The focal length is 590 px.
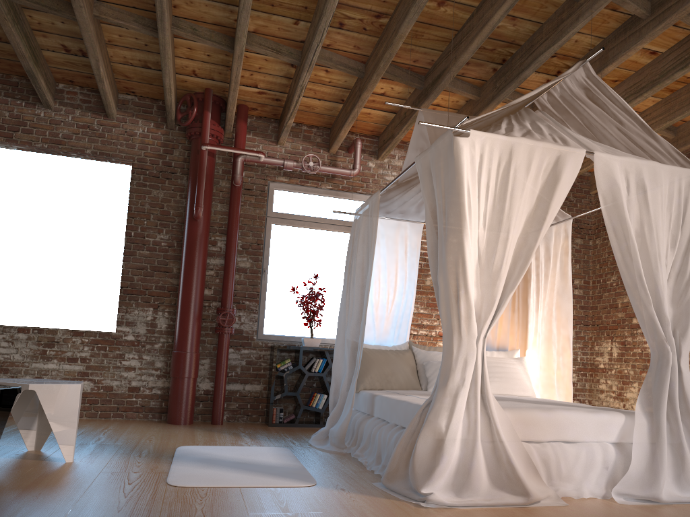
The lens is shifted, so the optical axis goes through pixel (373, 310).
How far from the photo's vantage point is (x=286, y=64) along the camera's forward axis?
18.1 ft

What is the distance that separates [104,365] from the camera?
6015 mm

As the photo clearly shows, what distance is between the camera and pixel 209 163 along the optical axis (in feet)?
20.2

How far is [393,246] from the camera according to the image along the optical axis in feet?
18.5

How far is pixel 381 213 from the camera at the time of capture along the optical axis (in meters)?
5.55

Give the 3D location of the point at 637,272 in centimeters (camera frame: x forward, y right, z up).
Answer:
(369, 163, 23)

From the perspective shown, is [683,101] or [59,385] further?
[683,101]

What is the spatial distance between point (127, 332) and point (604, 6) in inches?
202

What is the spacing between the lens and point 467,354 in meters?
3.32

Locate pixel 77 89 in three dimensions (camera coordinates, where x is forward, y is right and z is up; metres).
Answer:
(6.10, -3.06, 2.27)

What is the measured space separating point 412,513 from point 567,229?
338cm

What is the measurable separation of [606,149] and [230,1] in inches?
121

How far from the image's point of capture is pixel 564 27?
446 centimetres

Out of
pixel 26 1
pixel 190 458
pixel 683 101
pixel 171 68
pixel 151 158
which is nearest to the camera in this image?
pixel 190 458

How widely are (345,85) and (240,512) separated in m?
4.43

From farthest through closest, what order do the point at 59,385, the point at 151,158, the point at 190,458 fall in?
the point at 151,158 > the point at 190,458 > the point at 59,385

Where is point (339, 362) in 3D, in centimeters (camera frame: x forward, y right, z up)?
(537, -32, -48)

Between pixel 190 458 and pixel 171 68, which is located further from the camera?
pixel 171 68

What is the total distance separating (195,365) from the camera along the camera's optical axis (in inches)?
236

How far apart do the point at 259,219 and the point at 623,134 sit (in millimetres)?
3890

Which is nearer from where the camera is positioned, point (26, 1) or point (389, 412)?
point (389, 412)

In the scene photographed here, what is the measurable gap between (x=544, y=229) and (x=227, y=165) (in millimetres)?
4123

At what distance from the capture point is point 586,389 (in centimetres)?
761
